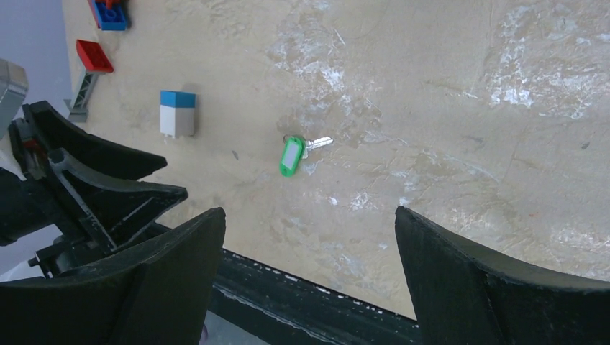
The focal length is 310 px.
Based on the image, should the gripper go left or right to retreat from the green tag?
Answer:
right
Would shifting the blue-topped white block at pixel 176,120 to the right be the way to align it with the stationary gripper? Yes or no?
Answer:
yes
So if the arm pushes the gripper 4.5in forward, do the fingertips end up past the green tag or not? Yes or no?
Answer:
no
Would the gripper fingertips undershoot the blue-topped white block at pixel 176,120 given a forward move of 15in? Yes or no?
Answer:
no
